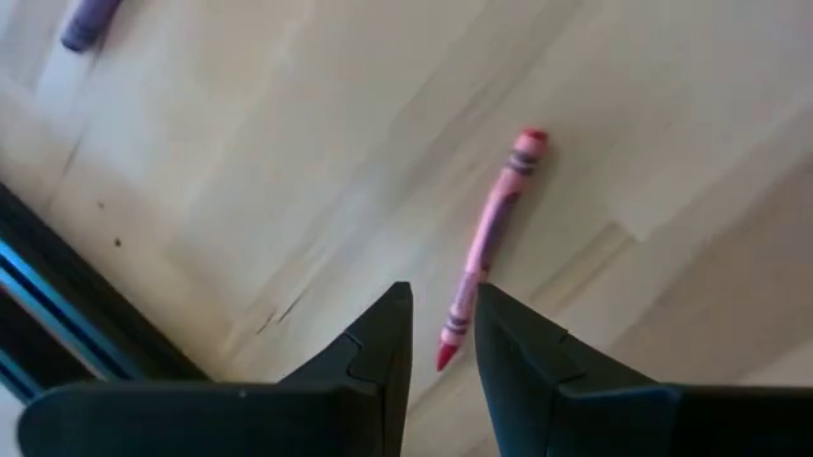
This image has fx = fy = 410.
(1) The pink crayon @ (531, 141): lateral and vertical shift needed to align the TCP (meters)? Number only. Count right and up as positive.
Solution: [0.029, 0.038]
(2) The purple crayon @ (89, 27): lateral and vertical shift needed to align the TCP (meters)? Number only. Positive means right and up.
Solution: [-0.137, 0.077]
(3) What is the depth gap between the gripper fingertips and the purple crayon @ (89, 27), along the approach direction only (meters)? Number only.
Solution: 0.082
(4) How much reach is still needed along the approach axis to get level with the pink crayon @ (531, 141) (meters)? Number only.
Solution: 0.037
